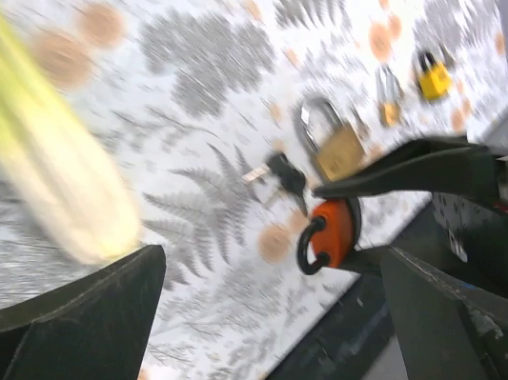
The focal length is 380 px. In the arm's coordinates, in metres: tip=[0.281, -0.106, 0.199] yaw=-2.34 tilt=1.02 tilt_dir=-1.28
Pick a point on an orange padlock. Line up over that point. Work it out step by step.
Orange padlock: pixel (332, 232)
Going straight down, the gripper lands at: (146, 229)
Gap right in the image ≈ 0.081 m
Gap up in the image ≈ 0.002 m
Image right, in the arm's axes = (cos(yaw), sin(yaw)) = (cos(-2.34), sin(-2.34)) = (-0.696, -0.718)
Image up, in the arm's axes = (-sin(yaw), cos(yaw)) = (0.718, -0.696)
Move = gap right · image right + gap up · image up = 0.081 · (-0.696, -0.718) + 0.002 · (0.718, -0.696) = (-0.055, -0.060) m
New position = tip + move = (0.281, -0.106) + (-0.055, -0.060) = (0.226, -0.166) m
Distance to move = √((-0.055)² + (-0.060)²) = 0.081 m
Already lined up (within 0.02 m)? 0.081 ≥ 0.02, so no
